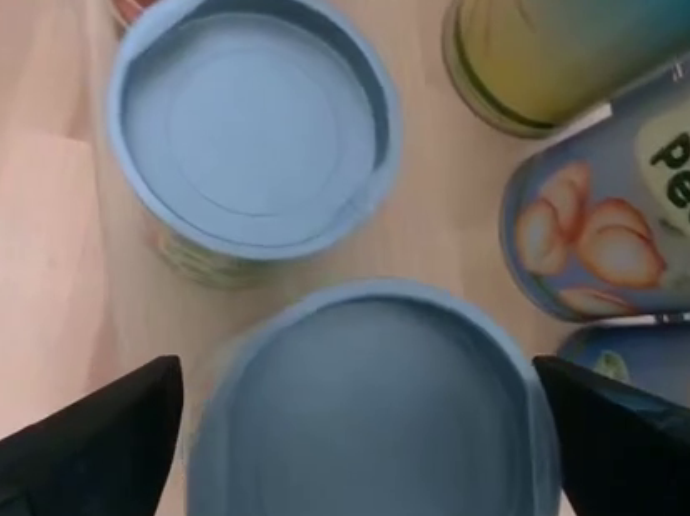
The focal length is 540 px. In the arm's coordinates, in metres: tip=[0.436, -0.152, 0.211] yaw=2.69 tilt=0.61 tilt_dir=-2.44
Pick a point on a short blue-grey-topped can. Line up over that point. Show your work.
Short blue-grey-topped can: at (365, 430)
Where the gripper would land: (362, 373)
Gap right in the image: about -0.002 m
Gap up in the image: about -0.011 m
Image right, in the arm's axes = (cos(yaw), sin(yaw)) = (cos(2.69), sin(2.69)) = (-0.900, 0.436)
Image up, in the arm's axes = (-sin(yaw), cos(yaw)) = (-0.436, -0.900)
Move = gap right * image right + gap up * image up = -0.002 * (-0.900, 0.436) + (-0.011) * (-0.436, -0.900) = (0.007, 0.009) m
New position = tip + move = (0.436, -0.152) + (0.007, 0.009) = (0.443, -0.143) m
Distance to move = sqrt(0.007^2 + 0.009^2) = 0.011 m
Lined up to begin with (within 0.02 m)? 0.011 < 0.02, so yes
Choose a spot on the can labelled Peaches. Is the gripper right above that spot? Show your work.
Can labelled Peaches: at (685, 213)
Where the gripper would land: (362, 373)
Gap right in the image: about 0.079 m
Gap up in the image: about 0.038 m
Image right, in the arm's axes = (cos(yaw), sin(yaw)) = (cos(2.69), sin(2.69)) = (-0.900, 0.436)
Image up, in the arm's axes = (-sin(yaw), cos(yaw)) = (-0.436, -0.900)
Move = gap right * image right + gap up * image up = 0.079 * (-0.900, 0.436) + 0.038 * (-0.436, -0.900) = (-0.088, 0.000) m
New position = tip + move = (0.436, -0.152) + (-0.088, 0.000) = (0.348, -0.152) m
Distance to move = sqrt((-0.088)^2 + 0.000^2) = 0.088 m
Lined up (within 0.02 m)? 0.088 >= 0.02, so no
